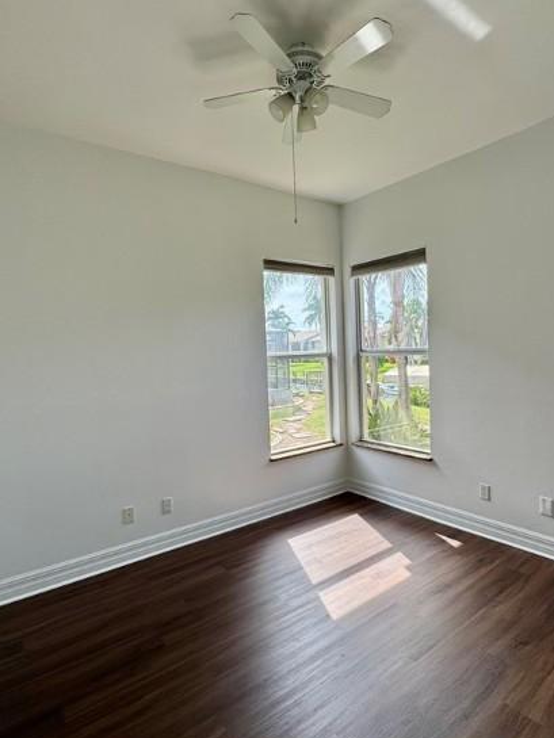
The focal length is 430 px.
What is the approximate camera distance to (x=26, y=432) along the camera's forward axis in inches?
100

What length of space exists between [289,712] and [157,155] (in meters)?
3.19

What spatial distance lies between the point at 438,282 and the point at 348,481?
80.4 inches

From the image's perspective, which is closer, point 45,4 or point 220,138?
point 45,4

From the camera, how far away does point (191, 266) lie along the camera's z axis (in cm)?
314

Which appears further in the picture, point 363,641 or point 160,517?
point 160,517

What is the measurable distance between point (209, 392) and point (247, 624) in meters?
1.60

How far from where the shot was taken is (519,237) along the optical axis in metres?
2.77

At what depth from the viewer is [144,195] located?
9.60ft

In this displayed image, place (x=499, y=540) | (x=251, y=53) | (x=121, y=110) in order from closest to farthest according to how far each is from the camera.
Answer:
(x=251, y=53) < (x=121, y=110) < (x=499, y=540)

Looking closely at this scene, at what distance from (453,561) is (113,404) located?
2.42 meters

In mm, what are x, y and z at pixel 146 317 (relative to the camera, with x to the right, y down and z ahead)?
(-900, -359, 2954)

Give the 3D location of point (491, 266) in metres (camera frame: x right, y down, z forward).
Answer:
(1.48, -0.72, 2.93)

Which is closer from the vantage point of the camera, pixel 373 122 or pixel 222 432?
pixel 373 122

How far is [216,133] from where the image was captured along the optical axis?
8.59ft

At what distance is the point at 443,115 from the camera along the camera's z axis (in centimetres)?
251

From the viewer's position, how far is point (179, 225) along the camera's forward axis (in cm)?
308

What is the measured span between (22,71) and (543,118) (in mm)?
2909

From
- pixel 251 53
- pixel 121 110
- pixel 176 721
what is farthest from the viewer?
pixel 121 110

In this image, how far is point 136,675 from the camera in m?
1.88

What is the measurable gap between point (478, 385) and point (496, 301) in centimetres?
60

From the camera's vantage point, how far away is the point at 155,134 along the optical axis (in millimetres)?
2637

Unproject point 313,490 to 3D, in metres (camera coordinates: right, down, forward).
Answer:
(0.33, 1.10, 3.85)
